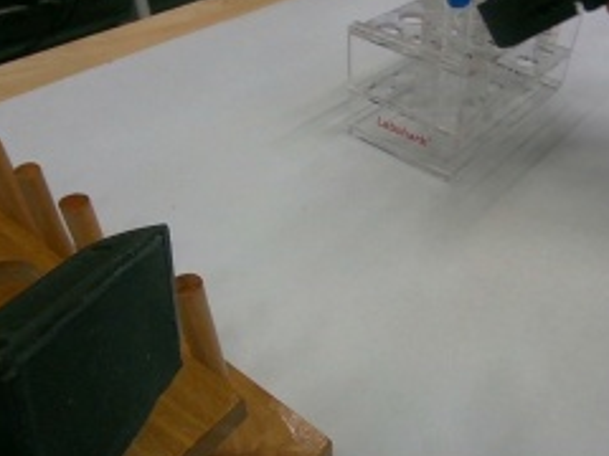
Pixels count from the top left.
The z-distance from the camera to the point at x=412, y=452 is 20.0 centimeters.
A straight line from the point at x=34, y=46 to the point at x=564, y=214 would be 190.1 centimeters long.
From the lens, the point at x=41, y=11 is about 202.2 centimeters away.
